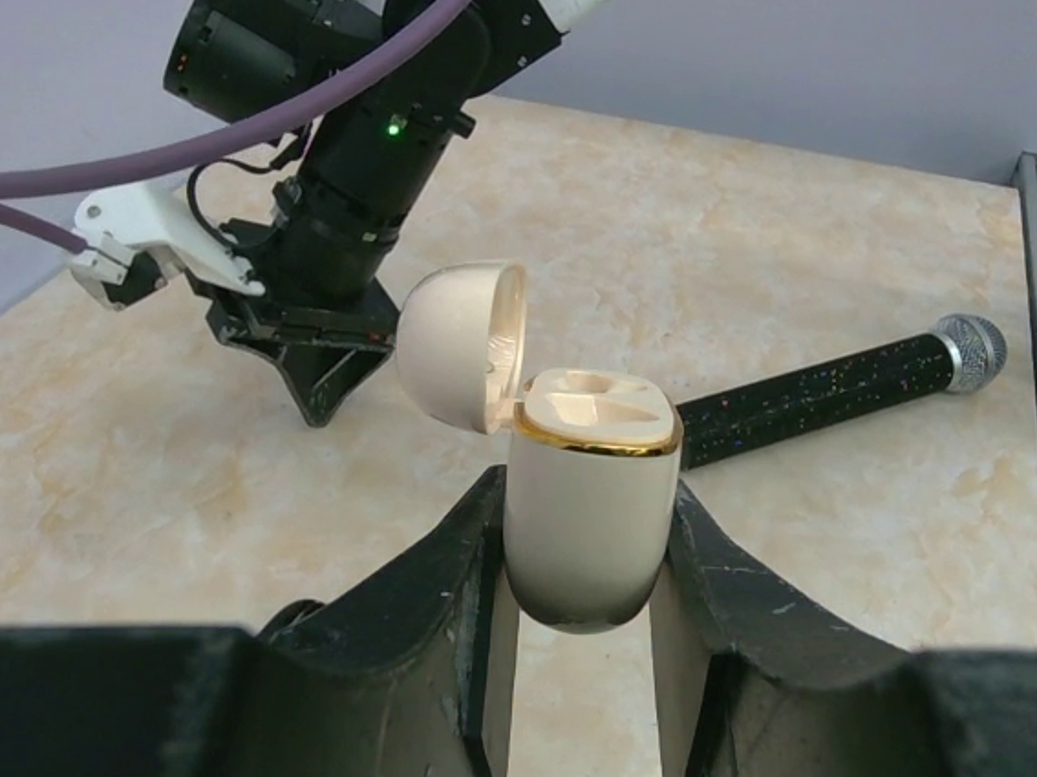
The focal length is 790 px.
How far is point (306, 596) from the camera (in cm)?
40.7
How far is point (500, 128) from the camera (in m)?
0.784
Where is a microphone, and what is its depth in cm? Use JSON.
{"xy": [948, 359], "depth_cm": 48.9}
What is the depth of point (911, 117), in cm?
77.4
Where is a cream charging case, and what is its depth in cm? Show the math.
Pixel: (593, 419)
Edge pixels: (466, 264), (646, 599)
Size in pixels = √((646 - 466)² + (599 - 264)²) = 380 px
Physical size ≈ 5.3 cm
Distance = focal length × physical size / size in pixels = 790 × 5.3 / 380 = 11.0 cm
